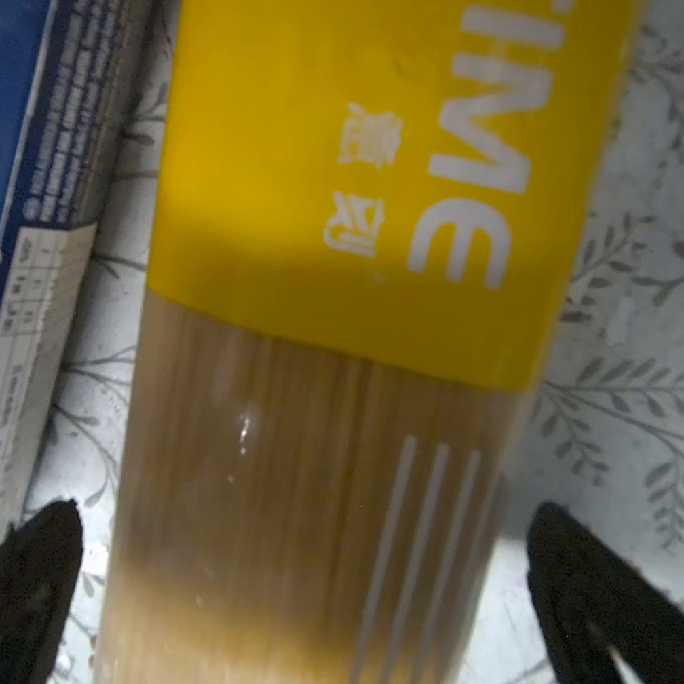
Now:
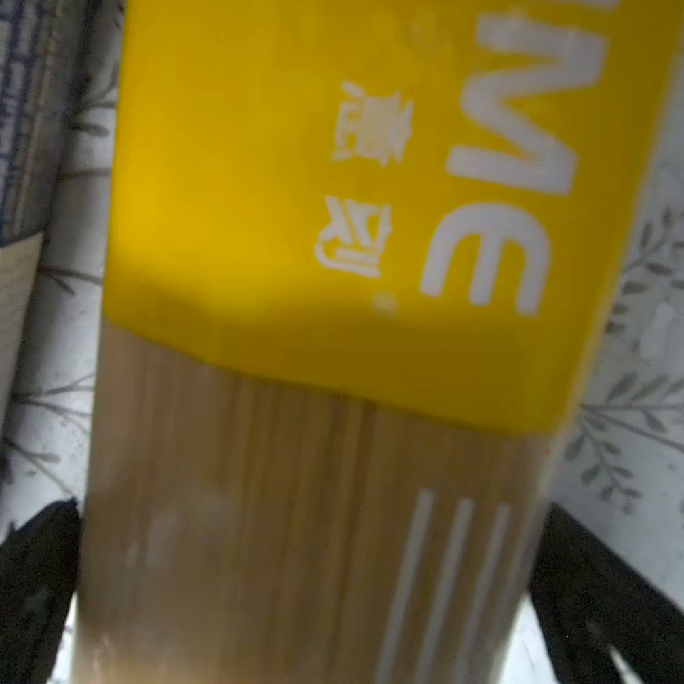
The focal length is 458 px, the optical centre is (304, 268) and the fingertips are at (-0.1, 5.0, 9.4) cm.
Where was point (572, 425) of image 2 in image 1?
[544, 398]
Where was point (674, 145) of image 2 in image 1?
[632, 161]
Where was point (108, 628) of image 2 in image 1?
[142, 559]
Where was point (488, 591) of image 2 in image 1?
[462, 527]
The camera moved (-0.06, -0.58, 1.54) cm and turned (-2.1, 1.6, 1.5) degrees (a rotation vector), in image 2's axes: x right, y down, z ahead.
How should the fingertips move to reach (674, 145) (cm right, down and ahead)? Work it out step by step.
Match in image 1: (632, 161)
Lens distortion: small
With the camera's turn undone = (632, 161) rotated by (2.1, -1.6, -1.5) degrees = (613, 137)
Disparity in x = 613 - 674 = -61 px
Pixels from centre = 613 - 304 = 309 px
Depth = (focal length * move right - pixels from centre * move ahead) / disparity = (458 * (-0.06) - 309 * 1.54) / (-61) = (-27.48 - 475.86) / (-61) = -503.34 / (-61) = 8.3 cm
Right of the camera = (x - centre x) * depth / focal length = (674 - 304) * 8.3 / 458 = 6.7 cm
Down from the camera = (y - centre y) * depth / focal length = (145 - 268) * 8.3 / 458 = -2.2 cm
Offset = (right, down, depth) - fingertips = (6.7, -2.2, 8.3) - (-0.1, 5.0, 9.4) = (6.8, -7.2, -1.1) cm
Would closing now pinch that exact spot? no
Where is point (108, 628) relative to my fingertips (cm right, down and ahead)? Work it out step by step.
Match in image 1: (142, 559)
Lens distortion: small
With the camera's turn undone = (142, 559) rotated by (2.1, -1.6, -1.5) degrees = (139, 543)
Disparity in y = 543 - 628 = -85 px
Pixels from centre = 543 - 268 = 275 px
Depth = (focal length * move down - pixels from centre * move ahead) / disparity = (458 * (-0.58) - 275 * 1.54) / (-85) = (-265.64 - 423.5) / (-85) = -689.14 / (-85) = 8.1 cm
Right of the camera: about -3.5 cm
Down from the camera: about 6.0 cm
Offset = (right, down, depth) - fingertips = (-3.5, 6.0, 8.1) - (-0.1, 5.0, 9.4) = (-3.4, 1.0, -1.3) cm
Would closing now pinch that exact spot? maybe
